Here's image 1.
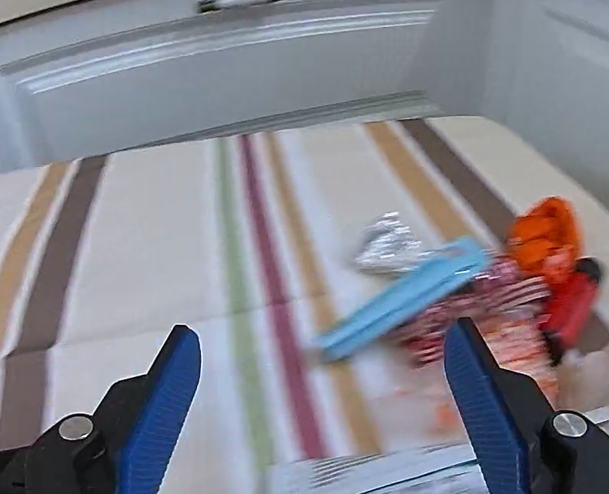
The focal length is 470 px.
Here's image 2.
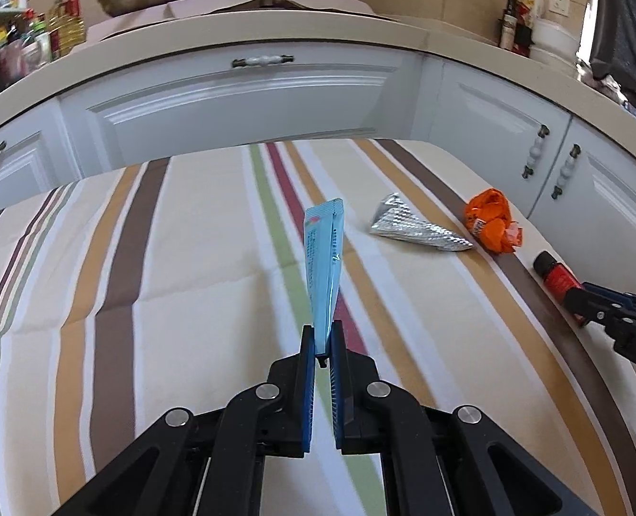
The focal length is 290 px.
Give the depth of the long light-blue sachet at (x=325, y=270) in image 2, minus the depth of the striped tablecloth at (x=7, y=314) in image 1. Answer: -4.3 in
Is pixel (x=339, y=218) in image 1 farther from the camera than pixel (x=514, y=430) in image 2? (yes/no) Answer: yes
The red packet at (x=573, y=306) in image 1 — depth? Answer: 7.8 in
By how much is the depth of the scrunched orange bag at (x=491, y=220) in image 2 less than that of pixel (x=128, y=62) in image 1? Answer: 13.6 in
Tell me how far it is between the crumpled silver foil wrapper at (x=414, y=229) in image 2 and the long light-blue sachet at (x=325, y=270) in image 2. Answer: 4.0 in
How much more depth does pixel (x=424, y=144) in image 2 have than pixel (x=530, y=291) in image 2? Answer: 7.3 in
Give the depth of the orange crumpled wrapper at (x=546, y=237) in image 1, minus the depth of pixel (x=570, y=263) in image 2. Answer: -7.4 in
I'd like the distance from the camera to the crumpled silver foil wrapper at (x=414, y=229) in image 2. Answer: 7.9 in
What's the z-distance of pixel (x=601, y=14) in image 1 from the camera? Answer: 18.5 in
